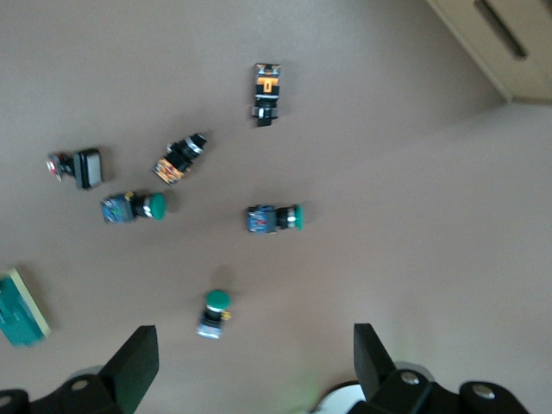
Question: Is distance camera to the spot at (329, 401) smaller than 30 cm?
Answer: no

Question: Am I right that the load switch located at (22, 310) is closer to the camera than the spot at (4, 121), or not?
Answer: no

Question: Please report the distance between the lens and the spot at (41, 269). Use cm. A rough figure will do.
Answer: 51 cm

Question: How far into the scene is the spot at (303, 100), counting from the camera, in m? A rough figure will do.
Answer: 0.45 m

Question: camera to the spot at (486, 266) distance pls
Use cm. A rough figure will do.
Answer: 57 cm

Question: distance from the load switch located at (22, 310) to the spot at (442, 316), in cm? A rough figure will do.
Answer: 70 cm

